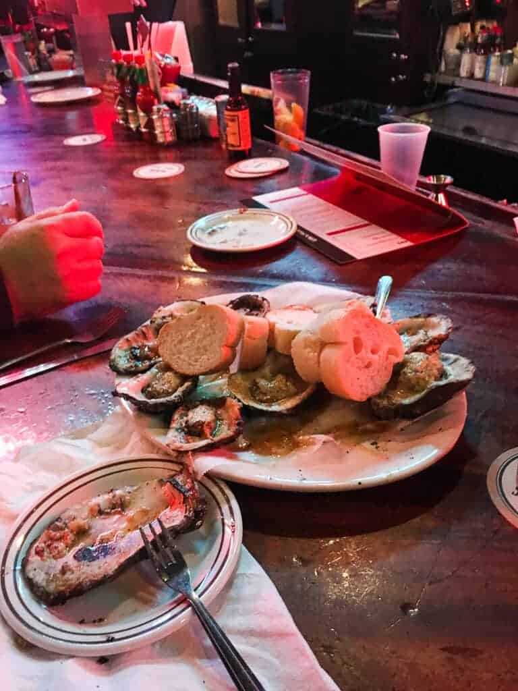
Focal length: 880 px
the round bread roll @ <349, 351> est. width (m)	0.077
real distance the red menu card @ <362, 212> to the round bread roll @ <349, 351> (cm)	44.9
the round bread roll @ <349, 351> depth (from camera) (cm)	68.1
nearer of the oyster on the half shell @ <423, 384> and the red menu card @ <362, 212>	oyster on the half shell
